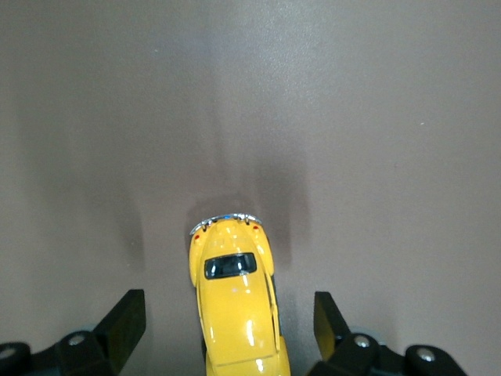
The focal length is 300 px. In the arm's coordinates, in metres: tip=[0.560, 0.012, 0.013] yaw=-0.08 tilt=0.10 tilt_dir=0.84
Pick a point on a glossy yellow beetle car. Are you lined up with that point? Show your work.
Glossy yellow beetle car: at (239, 314)
Spot straight below the gripper: (232, 299)
Offset right in the image ~ 0.003 m
Offset up in the image ~ -0.001 m
Image right, in the arm's axes = (cos(yaw), sin(yaw)) = (cos(-0.08), sin(-0.08)) = (0.997, -0.080)
Image up, in the arm's axes = (-sin(yaw), cos(yaw)) = (0.080, 0.997)
Move = offset right * image right + offset up * image up = 0.003 * (0.997, -0.080) + (-0.001) * (0.080, 0.997) = (0.003, -0.001) m
Target = tip + move = (0.560, 0.012) + (0.003, -0.001) = (0.563, 0.011) m
Distance to move = sqrt(0.003**2 + (-0.001)**2) = 0.003 m
Lined up (within 0.02 m)? 0.003 < 0.02, so yes
